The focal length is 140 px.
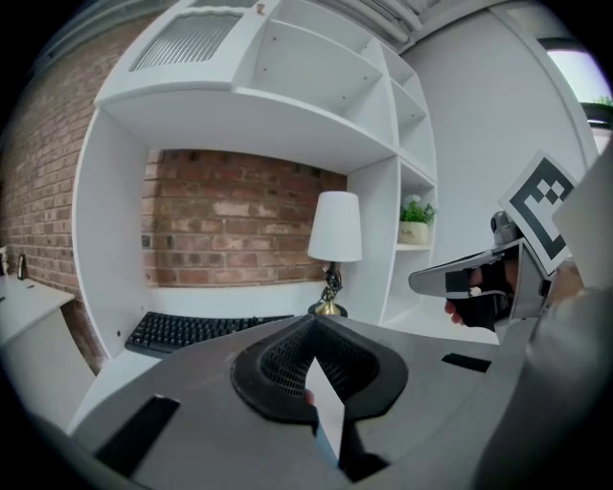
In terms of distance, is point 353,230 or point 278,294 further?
point 278,294

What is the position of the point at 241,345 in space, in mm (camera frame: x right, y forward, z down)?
(-35, 60, 52)

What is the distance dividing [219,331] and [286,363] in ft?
1.05

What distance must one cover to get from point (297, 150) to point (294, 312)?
1.752 ft

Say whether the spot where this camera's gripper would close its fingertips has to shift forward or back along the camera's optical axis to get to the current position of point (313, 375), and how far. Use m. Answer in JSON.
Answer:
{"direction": "forward", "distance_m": 0.118}

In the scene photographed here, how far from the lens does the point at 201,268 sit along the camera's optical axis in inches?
16.82

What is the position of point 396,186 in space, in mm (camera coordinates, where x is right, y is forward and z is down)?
(227, 341, -155)

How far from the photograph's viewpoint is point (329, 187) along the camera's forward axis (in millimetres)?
587

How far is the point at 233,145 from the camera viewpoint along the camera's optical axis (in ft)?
1.09

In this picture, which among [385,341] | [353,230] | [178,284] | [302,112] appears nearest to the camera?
[385,341]

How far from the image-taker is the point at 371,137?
0.27 metres

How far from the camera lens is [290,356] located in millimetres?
73

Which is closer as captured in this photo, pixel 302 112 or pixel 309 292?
pixel 302 112

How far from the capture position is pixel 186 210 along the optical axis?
383 mm

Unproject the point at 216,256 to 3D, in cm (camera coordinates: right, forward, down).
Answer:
(-32.2, 44.5, 4.1)

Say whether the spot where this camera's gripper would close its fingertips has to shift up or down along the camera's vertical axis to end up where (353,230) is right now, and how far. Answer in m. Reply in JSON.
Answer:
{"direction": "up", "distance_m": 0.088}

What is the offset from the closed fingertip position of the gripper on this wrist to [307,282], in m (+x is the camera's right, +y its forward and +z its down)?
(-0.020, 0.417, 0.091)

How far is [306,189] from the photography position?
0.55 m

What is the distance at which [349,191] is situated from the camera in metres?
0.52

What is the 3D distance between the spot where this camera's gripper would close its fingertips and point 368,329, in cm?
4.2

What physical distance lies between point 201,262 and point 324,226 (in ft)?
1.40

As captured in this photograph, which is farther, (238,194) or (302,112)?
(238,194)

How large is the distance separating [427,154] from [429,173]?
131 mm

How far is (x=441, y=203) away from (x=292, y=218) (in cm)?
59.4

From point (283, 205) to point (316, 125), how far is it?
12.01 inches

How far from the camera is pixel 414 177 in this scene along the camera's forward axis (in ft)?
1.33

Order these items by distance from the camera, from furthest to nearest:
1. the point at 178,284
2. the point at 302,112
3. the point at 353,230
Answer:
the point at 178,284 → the point at 353,230 → the point at 302,112
